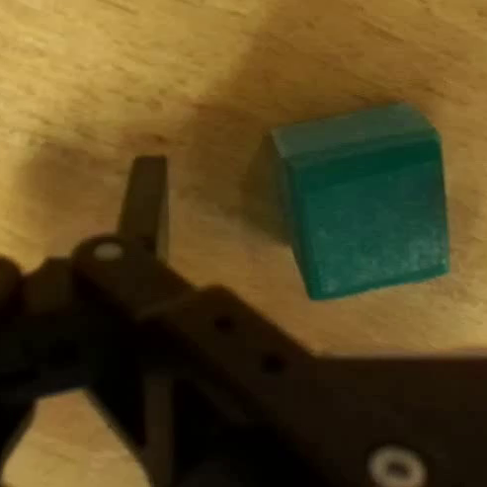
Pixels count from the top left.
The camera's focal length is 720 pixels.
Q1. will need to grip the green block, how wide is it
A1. 35 mm

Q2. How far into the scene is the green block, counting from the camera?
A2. 155 mm

